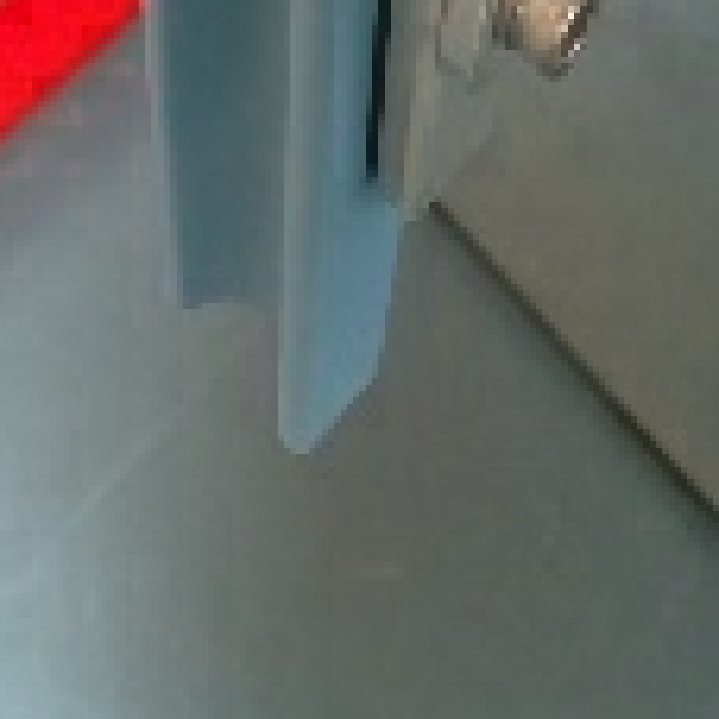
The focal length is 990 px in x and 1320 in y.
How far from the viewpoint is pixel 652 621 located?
0.321 m

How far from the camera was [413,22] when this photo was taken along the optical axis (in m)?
0.115

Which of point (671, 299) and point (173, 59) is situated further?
point (671, 299)

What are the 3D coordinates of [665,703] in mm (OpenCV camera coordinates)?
(90, 76, 311)

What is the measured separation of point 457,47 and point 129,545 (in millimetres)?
217

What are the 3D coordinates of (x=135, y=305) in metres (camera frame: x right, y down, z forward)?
(-0.078, -0.014, 0.336)

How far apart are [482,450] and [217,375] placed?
0.295 ft

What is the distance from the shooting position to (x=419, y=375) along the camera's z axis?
34.2cm

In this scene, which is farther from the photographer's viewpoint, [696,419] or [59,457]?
[696,419]

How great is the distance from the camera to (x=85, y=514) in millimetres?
304

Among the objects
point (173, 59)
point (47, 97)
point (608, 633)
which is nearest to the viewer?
point (173, 59)

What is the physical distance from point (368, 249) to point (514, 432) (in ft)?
0.648

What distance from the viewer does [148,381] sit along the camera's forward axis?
0.325m

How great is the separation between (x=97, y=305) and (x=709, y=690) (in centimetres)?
21.4

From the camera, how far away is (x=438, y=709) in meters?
0.300

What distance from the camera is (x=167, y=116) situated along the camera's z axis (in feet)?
0.492

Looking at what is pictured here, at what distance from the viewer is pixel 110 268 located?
34.0cm

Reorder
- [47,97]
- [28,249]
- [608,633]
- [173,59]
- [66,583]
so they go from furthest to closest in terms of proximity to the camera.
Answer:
[47,97] → [28,249] → [608,633] → [66,583] → [173,59]

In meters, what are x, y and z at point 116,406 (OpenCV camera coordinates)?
(-0.080, 0.012, 0.320)

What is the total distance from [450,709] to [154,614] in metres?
0.090

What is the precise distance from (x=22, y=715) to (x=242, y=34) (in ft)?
0.638

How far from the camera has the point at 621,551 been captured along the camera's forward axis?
329 mm

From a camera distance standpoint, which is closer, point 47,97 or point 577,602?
point 577,602
